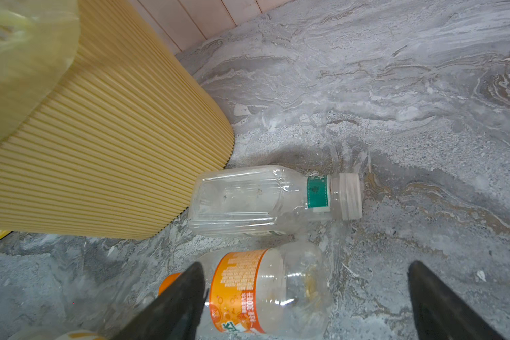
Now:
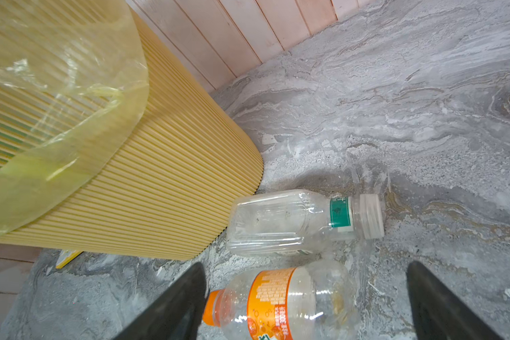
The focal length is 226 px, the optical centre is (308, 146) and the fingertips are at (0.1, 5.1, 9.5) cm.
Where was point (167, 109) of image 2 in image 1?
[111, 59]
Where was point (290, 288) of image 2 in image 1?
[259, 272]
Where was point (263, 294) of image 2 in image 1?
[228, 279]
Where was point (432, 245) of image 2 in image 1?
[409, 227]
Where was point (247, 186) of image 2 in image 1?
[214, 159]
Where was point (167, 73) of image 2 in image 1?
[111, 14]
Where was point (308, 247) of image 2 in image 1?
[281, 227]
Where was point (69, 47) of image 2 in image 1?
out of view
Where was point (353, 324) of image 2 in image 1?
[326, 307]
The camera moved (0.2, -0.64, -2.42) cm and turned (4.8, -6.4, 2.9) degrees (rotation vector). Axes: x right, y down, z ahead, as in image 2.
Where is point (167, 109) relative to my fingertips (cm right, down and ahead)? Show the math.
In image 1: (111, 59)
Lens distortion: small, but non-square pixels can throw off triangulation
Depth by eye ≈ 21.4 cm
Right of the camera ≈ -13.3 cm
Down from the camera ≈ -3.3 cm
Offset = (right, down, depth) − fingertips = (-13.3, -3.3, 21.4) − (0.1, 5.1, 9.5) = (-13.4, -8.4, 11.9) cm
Between the fingers? no
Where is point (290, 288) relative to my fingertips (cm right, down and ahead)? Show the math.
In image 1: (259, 272)
Lens distortion: small
With the camera's turn undone = (259, 272) rotated by (-4.8, 6.4, -2.9) degrees = (290, 297)
Disparity in y = 297 − 288 = 9 px, too small to triangulate
Depth by eye ≈ 19.6 cm
Right of the camera ≈ -1.5 cm
Down from the camera ≈ 11.5 cm
Offset = (right, down, depth) − fingertips = (-1.5, 11.5, 19.6) − (0.1, 5.1, 9.5) = (-1.6, 6.4, 10.1) cm
Between the fingers? no
